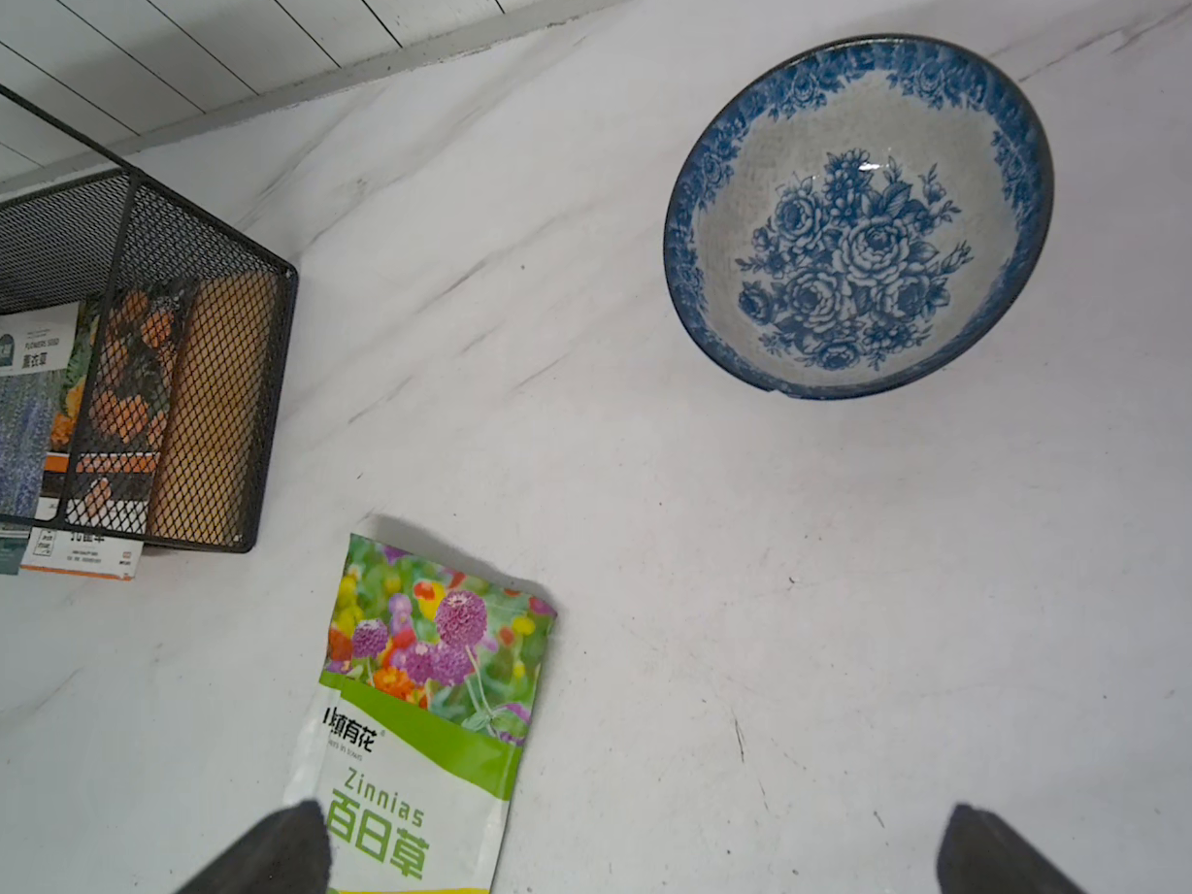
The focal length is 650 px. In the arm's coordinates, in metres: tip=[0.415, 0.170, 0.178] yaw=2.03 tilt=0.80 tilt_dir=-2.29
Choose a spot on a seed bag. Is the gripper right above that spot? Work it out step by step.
Seed bag: at (408, 759)
Spot straight below the gripper: (803, 739)
Gap right in the picture: about -0.175 m
Gap up in the picture: about -0.015 m
Picture right, in the arm's axes = (cos(yaw), sin(yaw)) = (cos(2.03), sin(2.03)) = (-0.443, 0.896)
Picture up, in the arm's axes = (-sin(yaw), cos(yaw)) = (-0.896, -0.443)
Move = gap right * picture right + gap up * picture up = -0.175 * (-0.443, 0.896) + (-0.015) * (-0.896, -0.443) = (0.091, -0.150) m
New position = tip + move = (0.415, 0.170) + (0.091, -0.150) = (0.506, 0.020) m
Distance to move = sqrt(0.091^2 + (-0.150)^2) = 0.175 m
Lined up (within 0.02 m)? 0.175 >= 0.02, so no
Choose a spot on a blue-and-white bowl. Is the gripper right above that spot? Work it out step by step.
Blue-and-white bowl: at (861, 201)
Spot straight below the gripper: (803, 739)
Gap right in the picture: about 0.037 m
Gap up in the picture: about 0.187 m
Picture right, in the arm's axes = (cos(yaw), sin(yaw)) = (cos(2.03), sin(2.03)) = (-0.443, 0.896)
Picture up, in the arm's axes = (-sin(yaw), cos(yaw)) = (-0.896, -0.443)
Move = gap right * picture right + gap up * picture up = 0.037 * (-0.443, 0.896) + 0.187 * (-0.896, -0.443) = (-0.184, -0.050) m
New position = tip + move = (0.415, 0.170) + (-0.184, -0.050) = (0.231, 0.120) m
Distance to move = sqrt((-0.184)^2 + (-0.050)^2) = 0.191 m
Lined up (within 0.02 m)? 0.191 >= 0.02, so no
